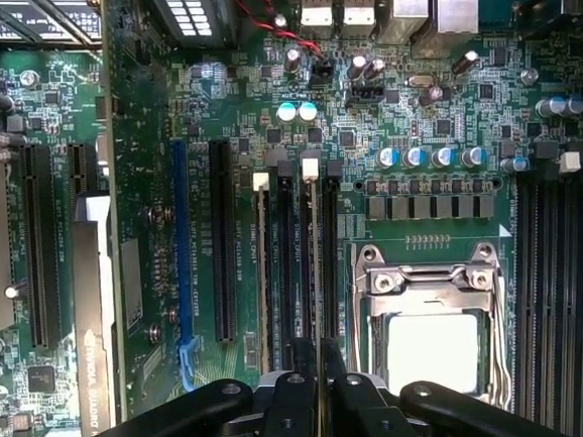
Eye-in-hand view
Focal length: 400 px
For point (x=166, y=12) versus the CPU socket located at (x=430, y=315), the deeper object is the CPU socket located at (x=430, y=315).
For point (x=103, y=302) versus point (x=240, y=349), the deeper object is point (x=240, y=349).
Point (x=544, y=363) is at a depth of 19.2 centimeters.
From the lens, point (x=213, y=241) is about 18.1 centimeters away.
